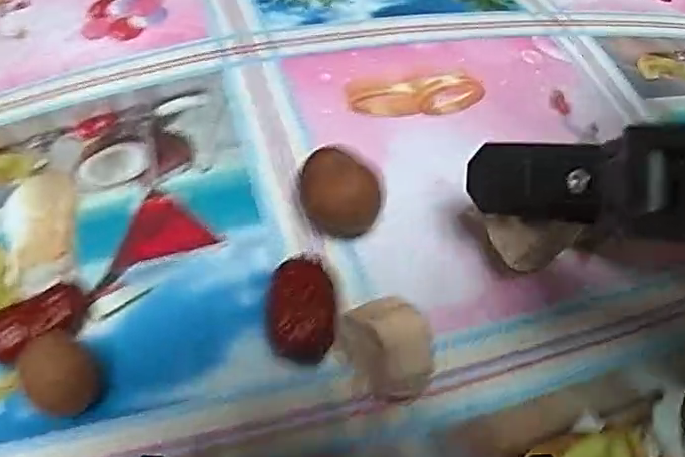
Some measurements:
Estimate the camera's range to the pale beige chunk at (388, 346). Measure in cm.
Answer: It's 14.1 cm away.
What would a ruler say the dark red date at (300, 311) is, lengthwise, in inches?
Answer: Approximately 1.1 in.
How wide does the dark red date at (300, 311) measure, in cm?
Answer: Around 1.8 cm, I'd say.
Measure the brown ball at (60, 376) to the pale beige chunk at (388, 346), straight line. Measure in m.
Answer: I get 0.075 m.
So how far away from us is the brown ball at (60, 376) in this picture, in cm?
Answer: Close to 12.8 cm.
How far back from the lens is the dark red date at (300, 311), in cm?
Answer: Roughly 14.6 cm.
